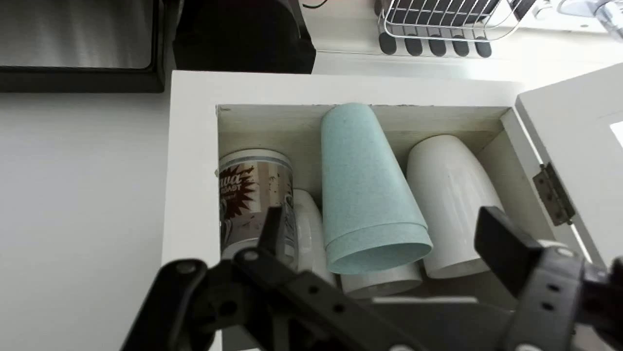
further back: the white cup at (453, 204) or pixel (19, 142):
Pixel (19, 142).
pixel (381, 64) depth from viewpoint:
33.2 inches.
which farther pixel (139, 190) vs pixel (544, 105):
Pixel (139, 190).
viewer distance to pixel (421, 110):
14.4 inches.
